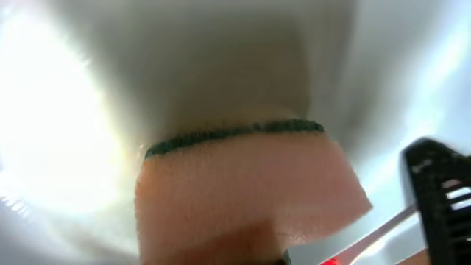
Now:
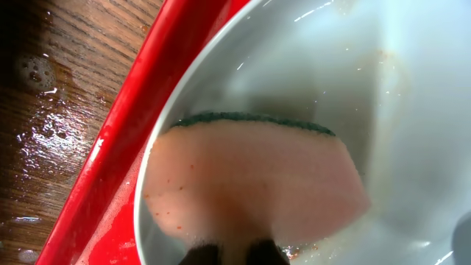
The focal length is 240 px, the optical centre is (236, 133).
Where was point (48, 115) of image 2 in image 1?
out of view
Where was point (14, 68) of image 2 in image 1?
out of view
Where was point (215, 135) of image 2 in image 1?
moved
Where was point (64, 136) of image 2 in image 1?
out of view
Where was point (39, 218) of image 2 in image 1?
out of view
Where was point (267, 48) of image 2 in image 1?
out of view
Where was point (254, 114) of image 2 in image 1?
moved
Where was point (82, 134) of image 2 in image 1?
out of view
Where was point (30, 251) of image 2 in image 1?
out of view
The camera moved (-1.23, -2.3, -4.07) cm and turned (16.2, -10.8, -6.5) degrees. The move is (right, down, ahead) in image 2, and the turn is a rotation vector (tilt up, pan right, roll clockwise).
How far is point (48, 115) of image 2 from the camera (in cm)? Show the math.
In image 1: out of view, so can't triangulate
Estimated depth ≈ 7.9 cm
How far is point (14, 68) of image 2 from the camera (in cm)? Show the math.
In image 1: out of view, so can't triangulate
Estimated depth ≈ 7.2 cm
